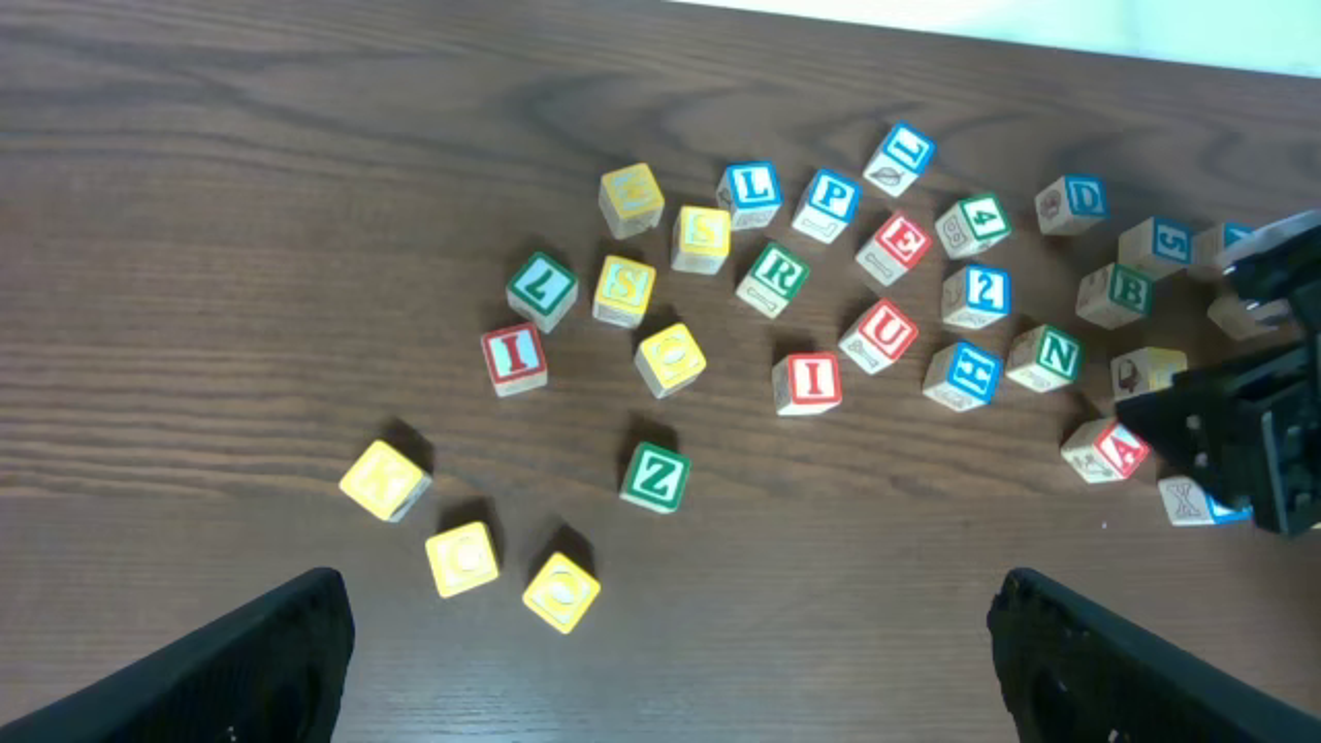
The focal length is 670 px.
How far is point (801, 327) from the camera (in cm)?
43.1
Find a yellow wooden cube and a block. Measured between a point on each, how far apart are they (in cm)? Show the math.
Yellow wooden cube: at (461, 556), depth ≈ 33.6 cm
Block: at (387, 481), depth ≈ 33.8 cm
Offset in the image plane ≈ 5.3 cm
Depth offset = 33.8 − 33.6 = 0.2 cm
Distance = √(offset in the image plane² + depth offset²) = √(5.3² + 0.2²) = 5.3 cm
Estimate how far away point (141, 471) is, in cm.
34.9
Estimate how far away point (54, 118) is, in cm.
38.9
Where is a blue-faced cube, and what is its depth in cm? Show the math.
Location: (832, 195)
Edges: (813, 235), (843, 176)
Span in pixels = √((843 − 813)² + (235 − 176)²) = 66 px
True span ≈ 4.1 cm
Distance from the camera = focal length × true span / span in pixels = 670 × 4.1 / 66 = 41.6 cm
